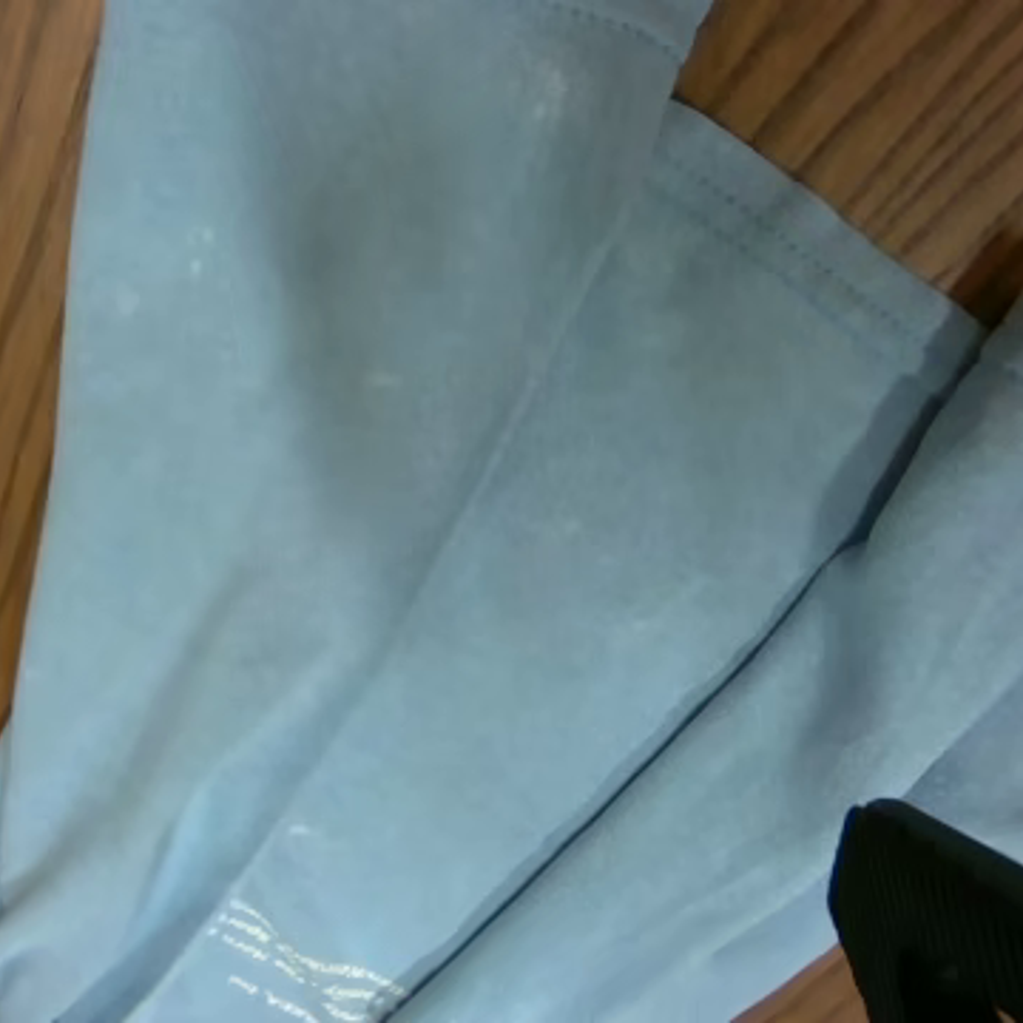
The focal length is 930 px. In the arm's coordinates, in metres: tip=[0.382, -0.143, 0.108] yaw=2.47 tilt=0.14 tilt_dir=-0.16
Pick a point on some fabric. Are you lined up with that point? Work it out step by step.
Fabric: pixel (529, 601)
Where the gripper would land: (472, 421)
Gap right in the image ≈ 0.014 m
Gap up in the image ≈ -0.044 m
Image right, in the arm's axes = (cos(yaw), sin(yaw)) = (cos(2.47), sin(2.47)) = (-0.783, 0.622)
Image up, in the arm's axes = (-sin(yaw), cos(yaw)) = (-0.622, -0.783)
Move = gap right × image right + gap up × image up = 0.014 × (-0.783, 0.622) + (-0.044) × (-0.622, -0.783) = (0.016, 0.043) m
New position = tip + move = (0.382, -0.143) + (0.016, 0.043) = (0.398, -0.100) m
Distance to move = √(0.016² + 0.043²) = 0.046 m
Lined up (within 0.02 m)? 0.046 ≥ 0.02, so no
